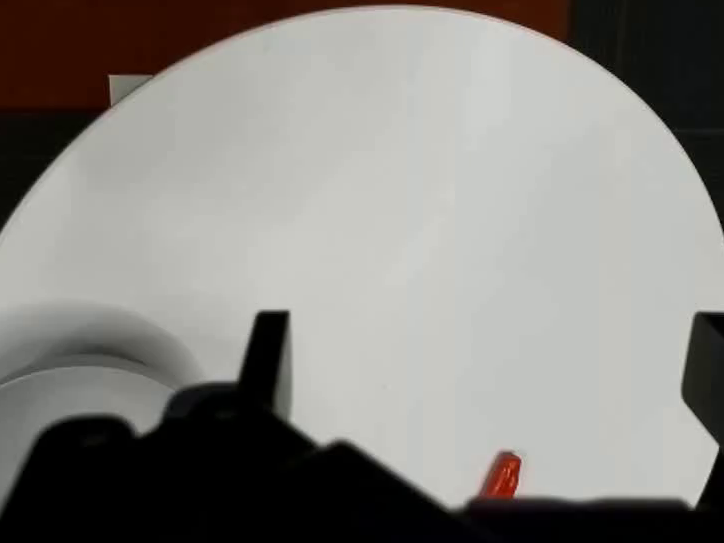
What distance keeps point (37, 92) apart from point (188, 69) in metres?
0.82

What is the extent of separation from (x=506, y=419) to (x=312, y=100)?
0.29 m

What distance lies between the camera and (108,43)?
1.13 m

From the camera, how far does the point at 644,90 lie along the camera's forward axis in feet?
4.61

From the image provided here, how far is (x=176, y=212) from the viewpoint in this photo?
0.46 meters

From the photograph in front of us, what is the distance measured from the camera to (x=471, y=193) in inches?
19.97

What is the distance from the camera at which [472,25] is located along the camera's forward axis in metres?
0.47

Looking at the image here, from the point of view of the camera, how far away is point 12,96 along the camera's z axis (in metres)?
1.12

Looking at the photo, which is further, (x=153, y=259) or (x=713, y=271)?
(x=713, y=271)

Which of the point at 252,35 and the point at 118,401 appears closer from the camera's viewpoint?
the point at 252,35

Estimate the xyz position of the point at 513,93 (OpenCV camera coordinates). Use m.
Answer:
(0.102, -0.120, 0.494)

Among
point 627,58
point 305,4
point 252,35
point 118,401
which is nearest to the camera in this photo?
point 252,35

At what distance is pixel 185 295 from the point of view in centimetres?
47.2

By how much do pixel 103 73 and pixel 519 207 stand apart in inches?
33.59

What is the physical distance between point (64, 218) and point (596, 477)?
0.46 meters

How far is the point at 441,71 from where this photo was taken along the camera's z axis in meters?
0.48

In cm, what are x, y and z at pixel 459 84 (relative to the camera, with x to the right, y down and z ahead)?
(6.4, -12.3, 48.2)

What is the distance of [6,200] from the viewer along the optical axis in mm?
1175

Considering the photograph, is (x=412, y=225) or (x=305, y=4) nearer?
(x=412, y=225)

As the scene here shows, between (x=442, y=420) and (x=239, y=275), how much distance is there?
193 mm

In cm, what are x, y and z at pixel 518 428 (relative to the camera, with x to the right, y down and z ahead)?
(12.2, 12.2, 57.7)

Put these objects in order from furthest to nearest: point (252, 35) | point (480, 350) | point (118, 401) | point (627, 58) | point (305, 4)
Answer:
point (627, 58), point (305, 4), point (480, 350), point (118, 401), point (252, 35)

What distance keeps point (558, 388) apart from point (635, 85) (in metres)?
1.00
